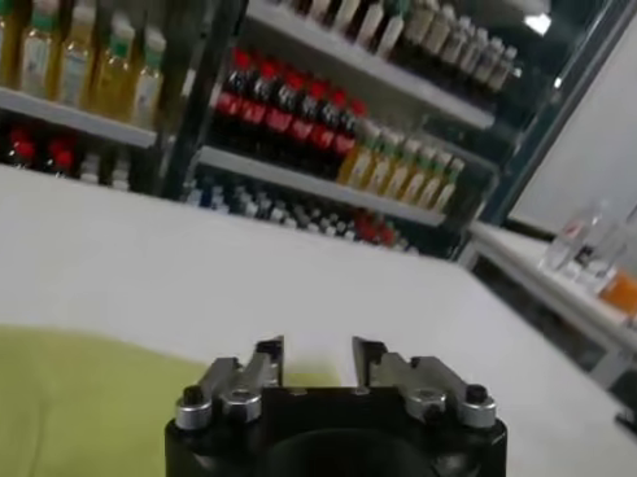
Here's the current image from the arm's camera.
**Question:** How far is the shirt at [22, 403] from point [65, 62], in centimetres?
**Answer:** 83.6 centimetres

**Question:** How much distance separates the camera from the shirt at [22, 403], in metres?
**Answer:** 0.236 metres

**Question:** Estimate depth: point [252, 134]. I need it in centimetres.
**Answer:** 109.9 centimetres

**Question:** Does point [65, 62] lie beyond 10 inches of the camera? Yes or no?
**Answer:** yes

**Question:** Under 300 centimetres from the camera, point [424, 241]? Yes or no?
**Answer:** yes

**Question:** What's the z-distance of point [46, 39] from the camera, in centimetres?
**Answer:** 81.6 centimetres

